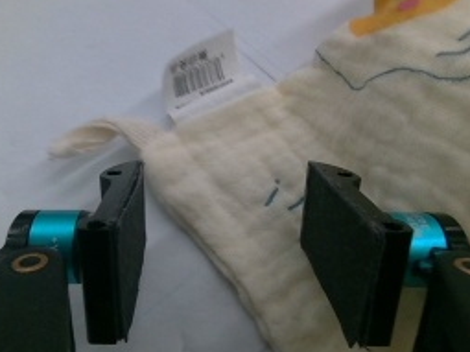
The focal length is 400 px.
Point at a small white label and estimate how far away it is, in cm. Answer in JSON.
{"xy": [203, 80], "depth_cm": 12.6}
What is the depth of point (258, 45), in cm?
14.9
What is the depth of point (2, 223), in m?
0.115
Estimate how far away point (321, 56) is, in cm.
12.6
